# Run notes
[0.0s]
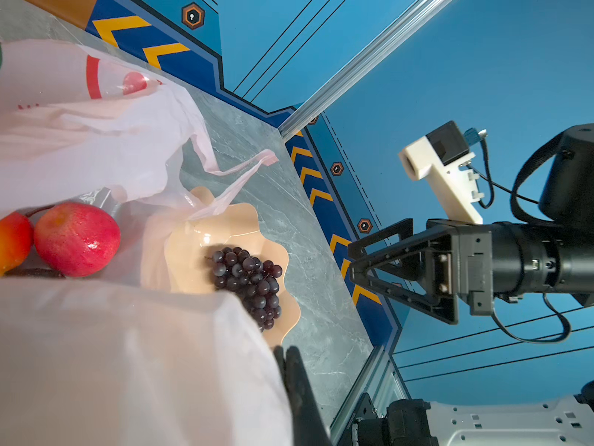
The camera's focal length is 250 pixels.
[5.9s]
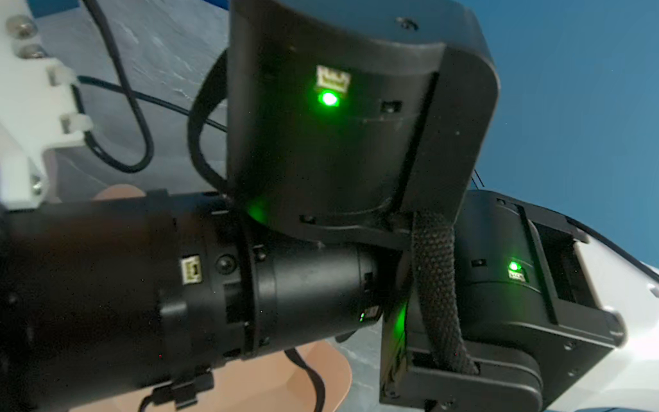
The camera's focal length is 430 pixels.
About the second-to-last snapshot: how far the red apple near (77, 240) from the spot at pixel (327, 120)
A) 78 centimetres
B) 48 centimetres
A
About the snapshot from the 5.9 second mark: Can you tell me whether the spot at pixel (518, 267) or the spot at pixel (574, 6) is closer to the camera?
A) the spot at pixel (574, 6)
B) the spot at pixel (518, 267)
B
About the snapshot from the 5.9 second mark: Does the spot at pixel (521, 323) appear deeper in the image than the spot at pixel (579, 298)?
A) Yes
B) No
B
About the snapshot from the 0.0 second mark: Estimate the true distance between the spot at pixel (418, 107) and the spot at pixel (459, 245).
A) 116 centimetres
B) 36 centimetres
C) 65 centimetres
C
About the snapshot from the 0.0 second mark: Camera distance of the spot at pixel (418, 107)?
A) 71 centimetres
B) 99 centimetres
A
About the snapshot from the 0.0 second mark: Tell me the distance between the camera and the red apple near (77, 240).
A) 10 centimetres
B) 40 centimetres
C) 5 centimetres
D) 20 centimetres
D
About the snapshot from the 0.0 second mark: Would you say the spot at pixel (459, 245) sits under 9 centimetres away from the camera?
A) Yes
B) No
B
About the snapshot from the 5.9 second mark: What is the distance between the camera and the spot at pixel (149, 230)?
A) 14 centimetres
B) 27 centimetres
A
